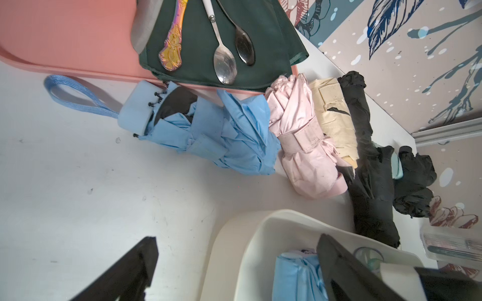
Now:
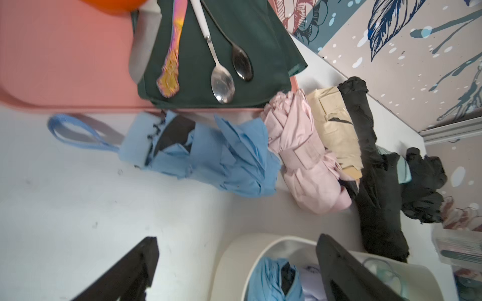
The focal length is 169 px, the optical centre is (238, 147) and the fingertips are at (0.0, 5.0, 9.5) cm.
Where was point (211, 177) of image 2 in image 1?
[212, 149]
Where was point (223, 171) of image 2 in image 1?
[224, 144]
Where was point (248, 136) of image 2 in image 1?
[251, 111]
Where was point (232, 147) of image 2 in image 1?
[234, 120]
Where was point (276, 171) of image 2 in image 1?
[275, 151]
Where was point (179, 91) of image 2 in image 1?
[181, 66]
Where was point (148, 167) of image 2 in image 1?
[147, 136]
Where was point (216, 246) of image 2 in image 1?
[213, 222]
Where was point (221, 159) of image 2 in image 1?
[222, 133]
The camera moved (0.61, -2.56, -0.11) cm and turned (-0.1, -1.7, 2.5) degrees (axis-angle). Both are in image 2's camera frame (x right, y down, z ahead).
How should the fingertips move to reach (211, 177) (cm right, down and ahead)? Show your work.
In image 1: (212, 149)
Lens distortion: small
Without the rotation = (212, 149) rotated by (0.1, 1.7, -2.5) degrees = (217, 150)
Disparity in y = 150 − 177 = -27 px
Pixels from centre = 150 − 147 = 3 px
Depth = (focal length × move down − pixels from centre × move ahead) ÷ disparity = (169 × (-2.56) − 3 × (-0.11)) ÷ (-27) = (-432.64 − (-0.33)) ÷ (-27) = -432.31 ÷ (-27) = 16.0 cm
Right of the camera ≈ -2.5 cm
Down from the camera ≈ 2.7 cm
Offset = (right, down, depth) − fingertips = (-2.5, 2.7, 16.0) − (0.0, 5.0, 9.5) = (-2.5, -2.3, 6.5) cm
Between the fingers? no
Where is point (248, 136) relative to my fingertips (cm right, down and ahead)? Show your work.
In image 1: (251, 111)
Lens distortion: small
Without the rotation = (251, 111) rotated by (0.1, 1.7, -2.5) degrees = (254, 110)
Disparity in y = 110 − 136 = -26 px
Pixels from centre = 110 − 147 = -37 px
Depth = (focal length × move down − pixels from centre × move ahead) ÷ disparity = (169 × (-2.56) − (-37) × (-0.11)) ÷ (-26) = (-432.64 − 4.07) ÷ (-26) = -436.71 ÷ (-26) = 16.8 cm
Right of the camera = (x − centre x) × depth ÷ focal length = (248 − 238) × 16.8 ÷ 169 = 1.0 cm
Down from the camera = (y − centre y) × depth ÷ focal length = (136 − 147) × 16.8 ÷ 169 = -1.1 cm
Offset = (right, down, depth) − fingertips = (1.0, -1.1, 16.8) − (0.0, 5.0, 9.5) = (1.0, -6.1, 7.3) cm
Between the fingers? no
